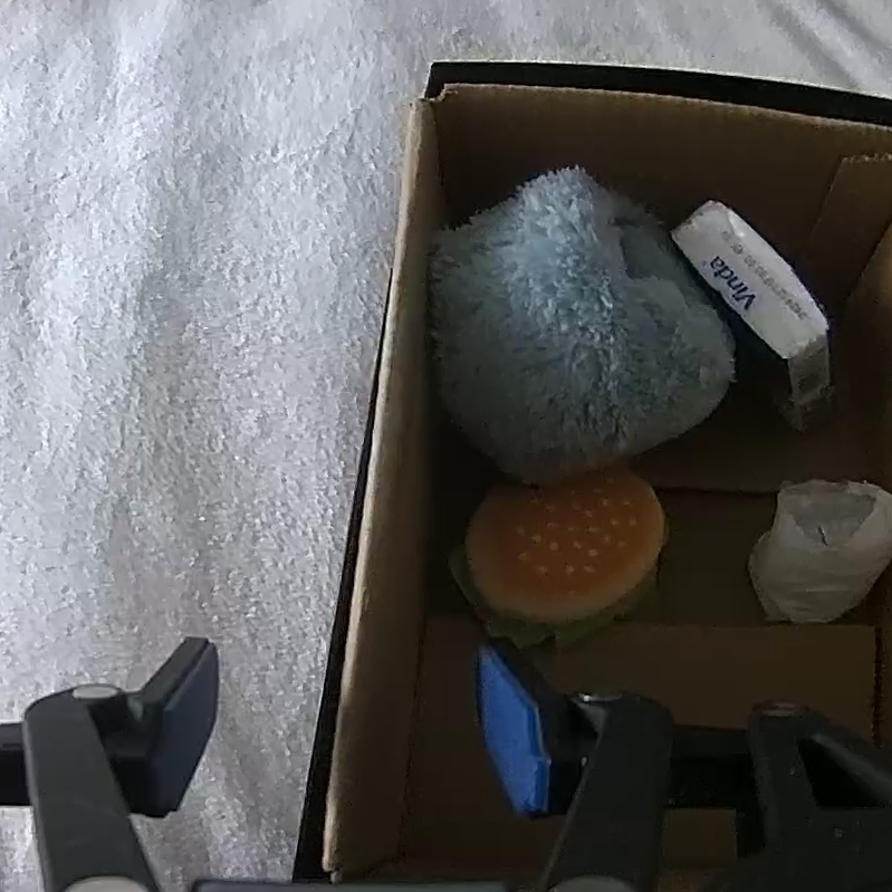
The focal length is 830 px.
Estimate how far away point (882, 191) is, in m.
0.191
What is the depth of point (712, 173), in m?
0.204
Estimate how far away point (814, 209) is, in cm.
20.6
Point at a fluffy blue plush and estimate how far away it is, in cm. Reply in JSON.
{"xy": [579, 341], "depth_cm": 17.2}
